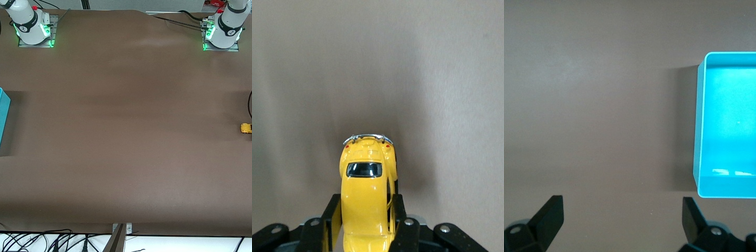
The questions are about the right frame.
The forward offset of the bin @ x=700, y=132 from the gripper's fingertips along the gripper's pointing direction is 30.7 centimetres.
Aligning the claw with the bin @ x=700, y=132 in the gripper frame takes 15.7 centimetres to the right and 1.2 centimetres up.
